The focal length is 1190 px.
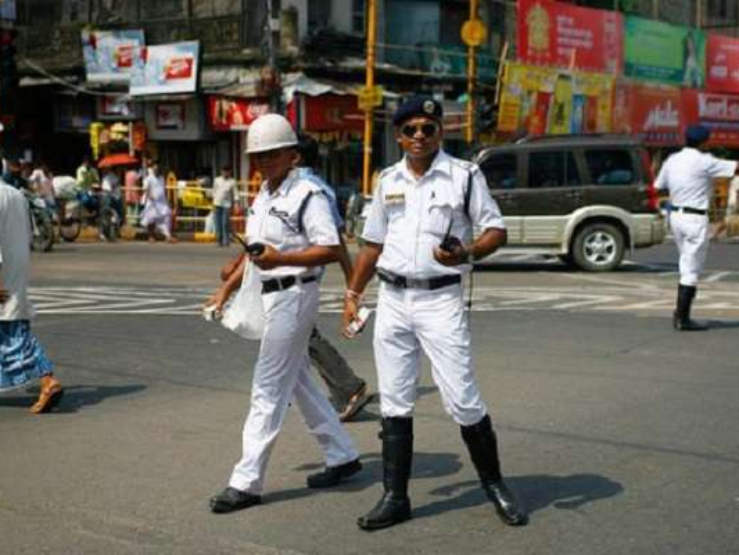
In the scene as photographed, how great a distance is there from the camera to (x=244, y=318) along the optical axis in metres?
5.65

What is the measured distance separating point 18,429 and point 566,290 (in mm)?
9334

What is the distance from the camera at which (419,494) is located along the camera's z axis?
224 inches

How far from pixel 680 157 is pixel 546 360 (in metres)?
2.78

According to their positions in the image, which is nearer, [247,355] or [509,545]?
[509,545]

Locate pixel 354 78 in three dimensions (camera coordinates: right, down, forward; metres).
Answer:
(-0.37, -4.86, 29.19)

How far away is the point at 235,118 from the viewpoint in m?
28.0

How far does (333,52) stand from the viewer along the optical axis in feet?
94.1

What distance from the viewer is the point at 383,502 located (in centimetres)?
517

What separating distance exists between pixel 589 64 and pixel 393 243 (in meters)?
29.6

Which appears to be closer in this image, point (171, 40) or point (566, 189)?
point (566, 189)

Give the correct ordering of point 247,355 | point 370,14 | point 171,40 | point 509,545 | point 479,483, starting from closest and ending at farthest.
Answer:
point 509,545 < point 479,483 < point 247,355 < point 370,14 < point 171,40

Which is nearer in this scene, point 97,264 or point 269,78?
point 97,264

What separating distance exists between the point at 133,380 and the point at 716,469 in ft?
15.0

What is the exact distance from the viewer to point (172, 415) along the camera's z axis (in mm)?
7657

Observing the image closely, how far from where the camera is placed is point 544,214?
1857cm

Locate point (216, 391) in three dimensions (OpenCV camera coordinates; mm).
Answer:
(-1077, 808, 8475)

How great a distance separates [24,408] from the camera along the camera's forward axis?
26.7 feet

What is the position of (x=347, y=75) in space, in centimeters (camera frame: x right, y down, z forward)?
(-54, -488, 2890)

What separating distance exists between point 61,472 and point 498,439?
7.94 feet

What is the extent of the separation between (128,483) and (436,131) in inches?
92.9

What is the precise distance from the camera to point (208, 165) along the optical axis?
3022 centimetres

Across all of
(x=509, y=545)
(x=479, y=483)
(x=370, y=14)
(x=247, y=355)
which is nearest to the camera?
(x=509, y=545)
